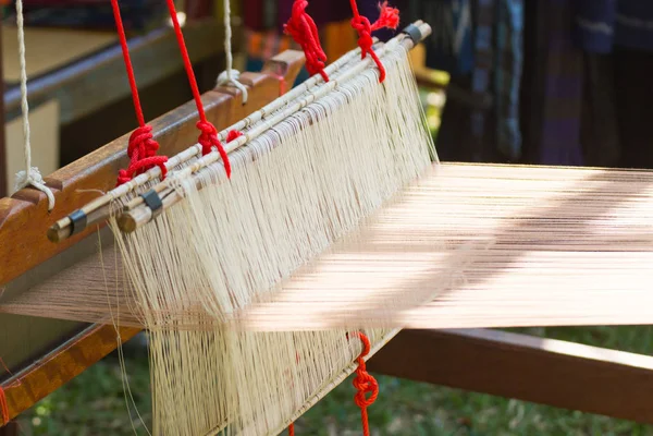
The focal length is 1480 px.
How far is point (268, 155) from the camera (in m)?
1.763
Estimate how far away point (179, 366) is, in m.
1.705
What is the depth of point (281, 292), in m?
1.705
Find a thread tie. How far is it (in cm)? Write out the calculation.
Pixel: (142, 155)
Edges: (125, 182), (151, 128)
Apparent span = sqrt((151 - 125)^2 + (182 - 128)^2) = 60 px
Physical span: about 7.0 cm
Depth = focal length * physical span / apparent span = 1480 * 7.0 / 60 = 172.7 cm
